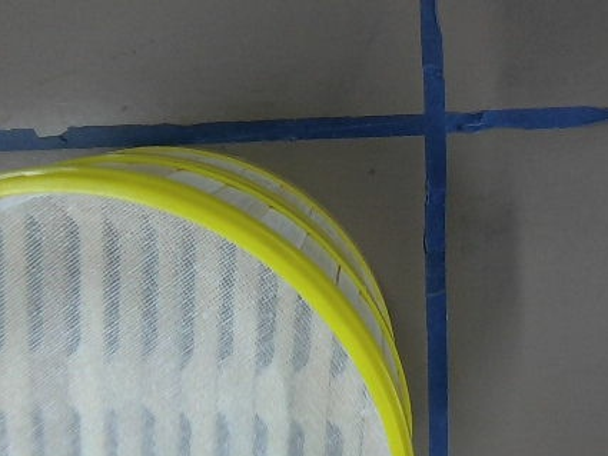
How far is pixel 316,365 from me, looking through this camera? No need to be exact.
247 mm

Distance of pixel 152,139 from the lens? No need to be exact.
327 mm

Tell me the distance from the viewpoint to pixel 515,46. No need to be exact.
307 mm

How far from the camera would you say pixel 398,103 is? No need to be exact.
315 mm

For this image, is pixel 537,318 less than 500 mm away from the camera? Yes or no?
yes

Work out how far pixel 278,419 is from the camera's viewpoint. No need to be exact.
253 mm

